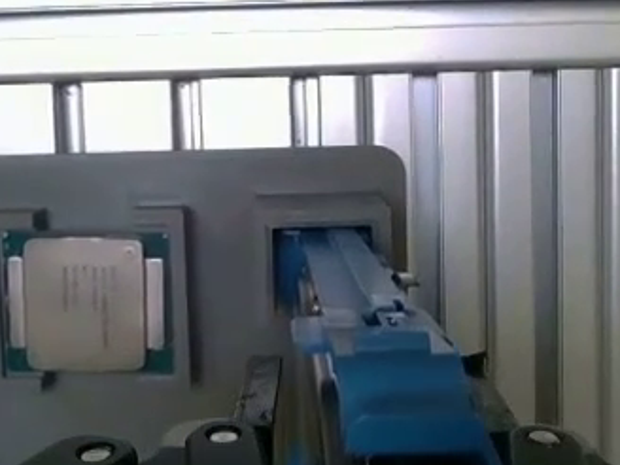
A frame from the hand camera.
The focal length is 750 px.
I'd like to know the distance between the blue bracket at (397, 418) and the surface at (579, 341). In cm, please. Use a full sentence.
The segment joining the blue bracket at (397, 418) and the surface at (579, 341) has a length of 17.0 cm.
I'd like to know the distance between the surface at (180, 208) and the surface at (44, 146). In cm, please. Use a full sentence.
The segment joining the surface at (180, 208) and the surface at (44, 146) has a length of 5.2 cm.
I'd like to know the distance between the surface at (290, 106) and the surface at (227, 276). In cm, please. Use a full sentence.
The segment joining the surface at (290, 106) and the surface at (227, 276) has a length of 6.0 cm.
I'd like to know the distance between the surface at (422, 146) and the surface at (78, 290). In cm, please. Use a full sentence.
The segment joining the surface at (422, 146) and the surface at (78, 290) has a length of 12.1 cm.
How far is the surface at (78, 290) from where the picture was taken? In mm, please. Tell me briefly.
The surface at (78, 290) is at a depth of 234 mm.
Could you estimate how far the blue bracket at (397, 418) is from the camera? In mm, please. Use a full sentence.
Measured from the camera, the blue bracket at (397, 418) is 111 mm away.
